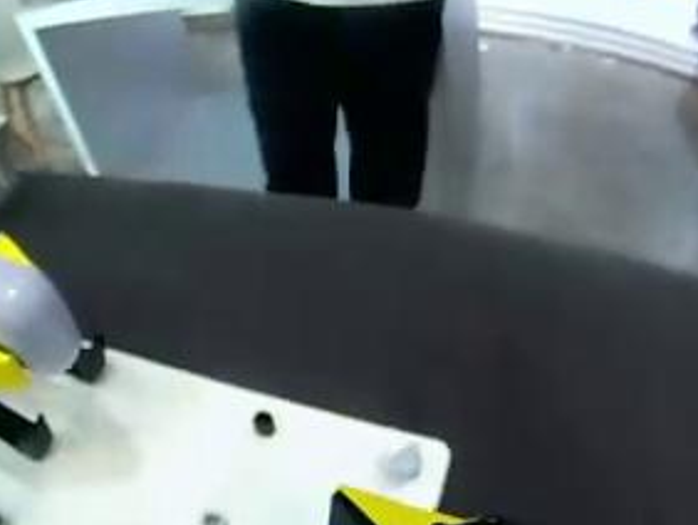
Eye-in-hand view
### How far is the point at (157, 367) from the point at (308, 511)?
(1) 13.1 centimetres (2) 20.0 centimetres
1

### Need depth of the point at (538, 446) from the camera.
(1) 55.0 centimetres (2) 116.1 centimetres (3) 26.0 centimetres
3

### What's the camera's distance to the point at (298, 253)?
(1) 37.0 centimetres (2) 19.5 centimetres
1

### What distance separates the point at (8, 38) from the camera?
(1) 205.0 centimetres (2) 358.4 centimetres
1

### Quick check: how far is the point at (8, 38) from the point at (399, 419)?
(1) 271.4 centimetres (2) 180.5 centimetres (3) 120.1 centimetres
1

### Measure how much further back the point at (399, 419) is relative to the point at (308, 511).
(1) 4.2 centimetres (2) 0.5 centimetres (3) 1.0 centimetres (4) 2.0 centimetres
1

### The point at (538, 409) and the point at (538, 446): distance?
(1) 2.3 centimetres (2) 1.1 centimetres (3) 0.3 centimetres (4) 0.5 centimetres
1

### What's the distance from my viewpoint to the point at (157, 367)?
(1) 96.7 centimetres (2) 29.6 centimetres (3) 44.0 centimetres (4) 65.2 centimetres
2

